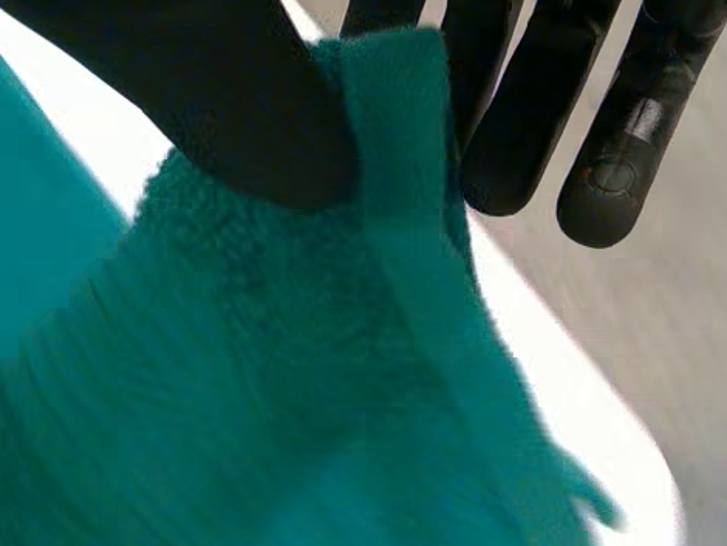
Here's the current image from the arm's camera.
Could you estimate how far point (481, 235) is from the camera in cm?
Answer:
59.3 cm.
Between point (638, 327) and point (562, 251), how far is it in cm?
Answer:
10.0 cm.
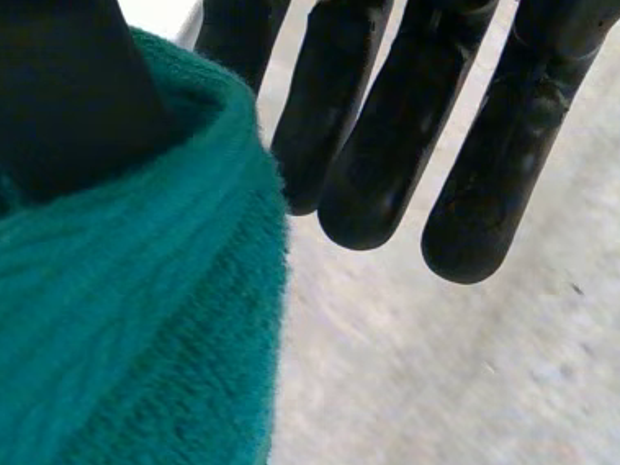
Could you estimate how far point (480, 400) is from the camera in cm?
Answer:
65.6 cm.
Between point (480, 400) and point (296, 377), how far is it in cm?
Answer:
20.9 cm.
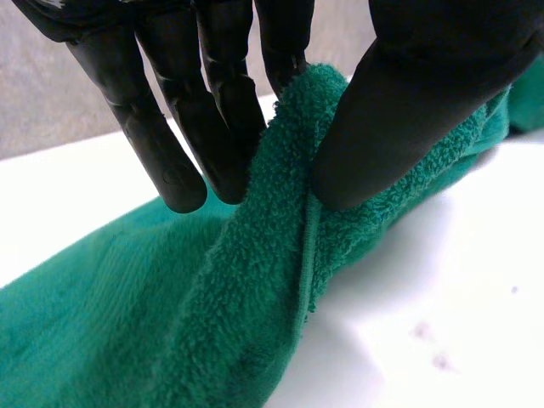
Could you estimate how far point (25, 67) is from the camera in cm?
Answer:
54.6 cm.
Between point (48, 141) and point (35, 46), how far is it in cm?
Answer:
15.5 cm.
